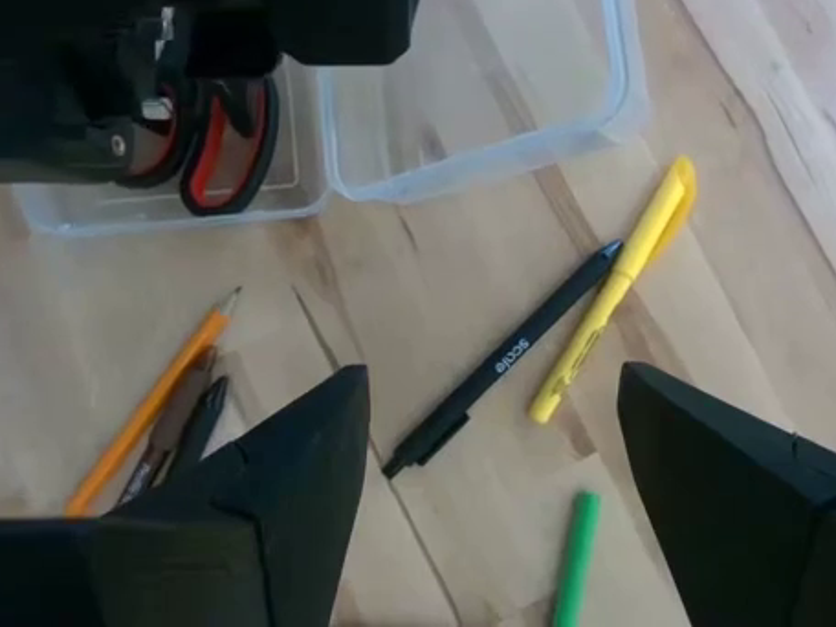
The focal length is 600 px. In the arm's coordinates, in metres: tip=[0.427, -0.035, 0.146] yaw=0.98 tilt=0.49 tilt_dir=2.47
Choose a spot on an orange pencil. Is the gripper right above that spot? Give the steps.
Orange pencil: at (217, 321)
Where the gripper would land: (458, 383)
Offset right in the picture: about -0.103 m
Offset up in the picture: about 0.026 m
Picture right, in the arm's axes = (cos(yaw), sin(yaw)) = (cos(0.98), sin(0.98)) = (0.557, 0.830)
Picture up, in the arm's axes = (-sin(yaw), cos(yaw)) = (-0.830, 0.557)
Move = offset right * picture right + offset up * picture up = -0.103 * (0.557, 0.830) + 0.026 * (-0.830, 0.557) = (-0.079, -0.071) m
New position = tip + move = (0.427, -0.035) + (-0.079, -0.071) = (0.348, -0.106) m
Distance to move = sqrt((-0.079)^2 + (-0.071)^2) = 0.106 m
Lined up (within 0.02 m)? 0.106 >= 0.02, so no
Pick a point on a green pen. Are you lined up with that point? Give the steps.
Green pen: at (578, 552)
Where the gripper would land: (458, 383)
Offset right in the picture: about 0.053 m
Offset up in the picture: about -0.072 m
Picture right, in the arm's axes = (cos(yaw), sin(yaw)) = (cos(0.98), sin(0.98)) = (0.557, 0.830)
Picture up, in the arm's axes = (-sin(yaw), cos(yaw)) = (-0.830, 0.557)
Move = offset right * picture right + offset up * picture up = 0.053 * (0.557, 0.830) + (-0.072) * (-0.830, 0.557) = (0.089, 0.004) m
New position = tip + move = (0.427, -0.035) + (0.089, 0.004) = (0.516, -0.031) m
Distance to move = sqrt(0.089^2 + 0.004^2) = 0.089 m
Lined up (within 0.02 m)? 0.089 >= 0.02, so no
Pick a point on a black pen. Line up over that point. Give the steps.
Black pen: at (428, 437)
Where the gripper would land: (458, 383)
Offset right in the picture: about -0.013 m
Offset up in the picture: about -0.022 m
Picture right, in the arm's axes = (cos(yaw), sin(yaw)) = (cos(0.98), sin(0.98)) = (0.557, 0.830)
Picture up, in the arm's axes = (-sin(yaw), cos(yaw)) = (-0.830, 0.557)
Move = offset right * picture right + offset up * picture up = -0.013 * (0.557, 0.830) + (-0.022) * (-0.830, 0.557) = (0.011, -0.023) m
New position = tip + move = (0.427, -0.035) + (0.011, -0.023) = (0.438, -0.058) m
Distance to move = sqrt(0.011^2 + (-0.023)^2) = 0.025 m
Lined up already (within 0.02 m)? 0.025 >= 0.02, so no
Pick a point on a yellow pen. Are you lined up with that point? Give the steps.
Yellow pen: at (668, 208)
Where the gripper would land: (458, 383)
Offset right in the picture: about 0.095 m
Offset up in the picture: about 0.081 m
Picture right, in the arm's axes = (cos(yaw), sin(yaw)) = (cos(0.98), sin(0.98)) = (0.557, 0.830)
Picture up, in the arm's axes = (-sin(yaw), cos(yaw)) = (-0.830, 0.557)
Move = offset right * picture right + offset up * picture up = 0.095 * (0.557, 0.830) + 0.081 * (-0.830, 0.557) = (-0.014, 0.124) m
New position = tip + move = (0.427, -0.035) + (-0.014, 0.124) = (0.413, 0.089) m
Distance to move = sqrt((-0.014)^2 + 0.124^2) = 0.125 m
Lined up (within 0.02 m)? 0.125 >= 0.02, so no
